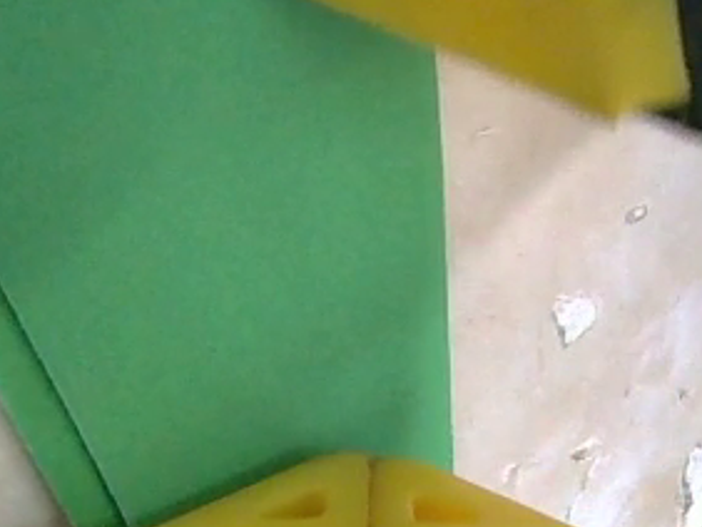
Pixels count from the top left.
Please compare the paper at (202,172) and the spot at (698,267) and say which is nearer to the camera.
the paper at (202,172)
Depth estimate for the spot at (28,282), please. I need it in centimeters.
7 centimeters
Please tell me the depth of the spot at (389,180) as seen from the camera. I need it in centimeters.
9 centimeters
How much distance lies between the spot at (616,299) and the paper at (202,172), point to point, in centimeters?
6 centimeters
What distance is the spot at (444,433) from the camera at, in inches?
4 inches
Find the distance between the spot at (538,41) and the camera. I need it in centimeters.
6 centimeters
